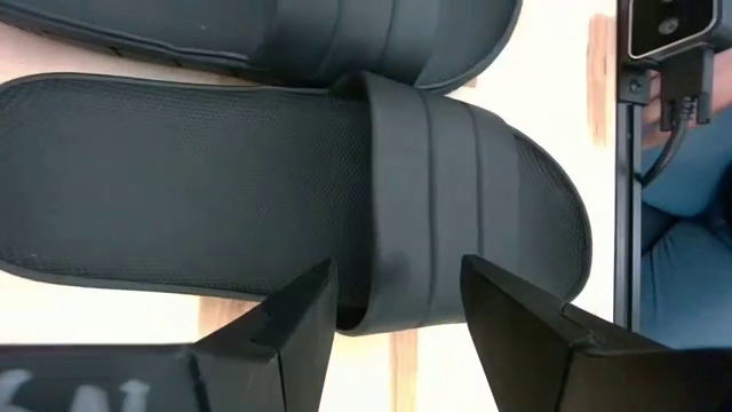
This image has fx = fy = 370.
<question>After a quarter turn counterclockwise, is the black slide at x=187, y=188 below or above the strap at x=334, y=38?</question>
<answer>below</answer>
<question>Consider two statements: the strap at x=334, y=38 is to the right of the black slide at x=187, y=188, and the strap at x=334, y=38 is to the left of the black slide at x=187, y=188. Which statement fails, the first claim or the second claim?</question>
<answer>the second claim</answer>
